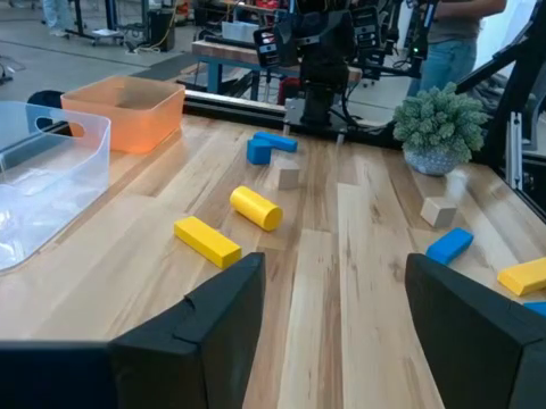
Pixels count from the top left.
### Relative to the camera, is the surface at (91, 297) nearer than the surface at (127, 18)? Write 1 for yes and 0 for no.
1

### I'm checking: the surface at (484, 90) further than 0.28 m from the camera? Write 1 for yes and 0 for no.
1

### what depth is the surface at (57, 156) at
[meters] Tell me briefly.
The surface at (57, 156) sits 0.522 m from the camera.

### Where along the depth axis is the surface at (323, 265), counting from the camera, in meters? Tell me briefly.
Relative to the camera, the surface at (323, 265) sits at a depth of 0.376 m.

